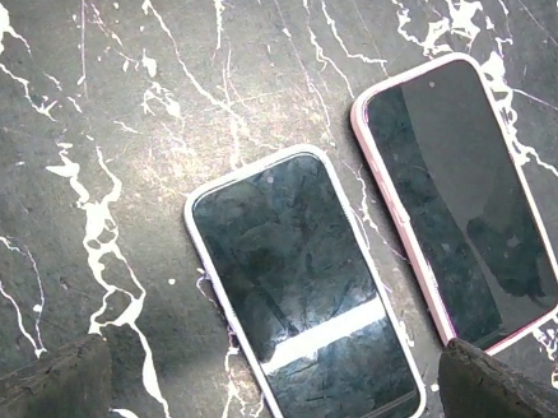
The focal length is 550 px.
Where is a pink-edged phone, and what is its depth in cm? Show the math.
Pixel: (428, 129)
Edge pixels: (406, 73), (517, 338)
Size in the image = √((517 − 406)² + (338 − 73)²) = 287 px
Actual size ≈ 15.1 cm
Distance = focal length × actual size ÷ size in the image = 550 × 15.1 ÷ 287 = 28.9 cm
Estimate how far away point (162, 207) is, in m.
0.261
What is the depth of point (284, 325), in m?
0.269
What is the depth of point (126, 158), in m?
0.256
